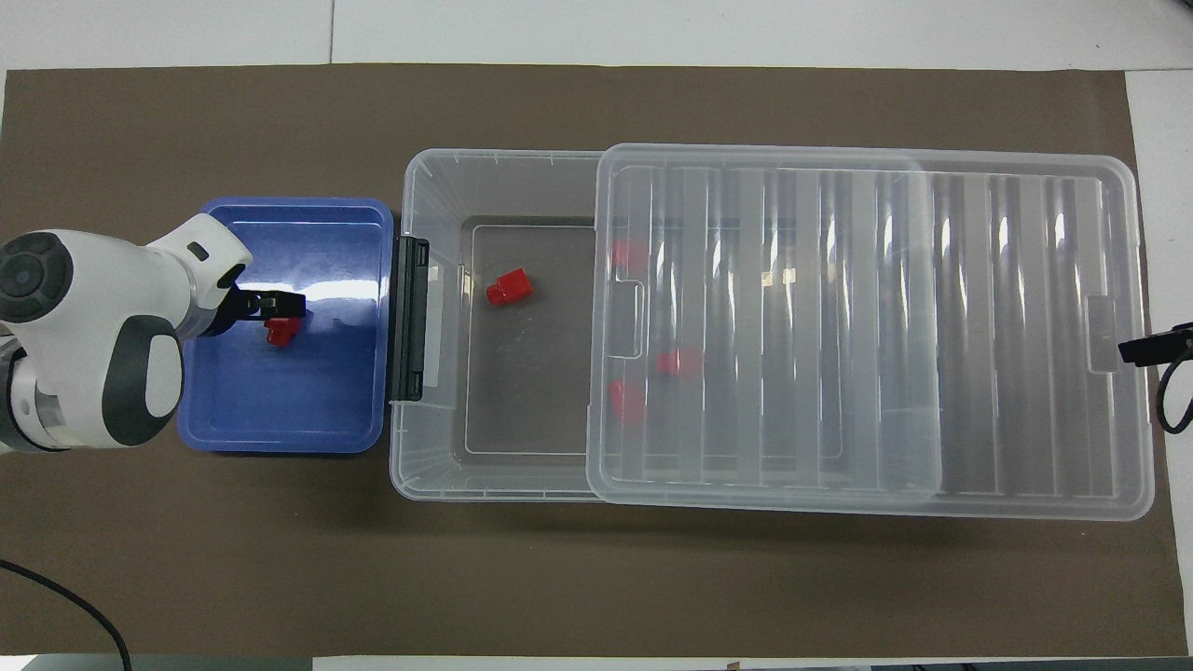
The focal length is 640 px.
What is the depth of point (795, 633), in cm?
81.4
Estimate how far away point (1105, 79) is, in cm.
89.1
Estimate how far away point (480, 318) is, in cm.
85.7
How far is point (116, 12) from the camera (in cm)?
92.1
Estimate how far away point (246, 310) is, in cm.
70.7
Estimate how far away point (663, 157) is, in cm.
70.4
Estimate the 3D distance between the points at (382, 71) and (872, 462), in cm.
80.6
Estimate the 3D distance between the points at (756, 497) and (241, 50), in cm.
91.8
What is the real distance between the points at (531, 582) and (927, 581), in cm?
50.7
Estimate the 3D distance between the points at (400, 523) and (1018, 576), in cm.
79.8
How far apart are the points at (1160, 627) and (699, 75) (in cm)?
93.7
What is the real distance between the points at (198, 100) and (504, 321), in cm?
54.0
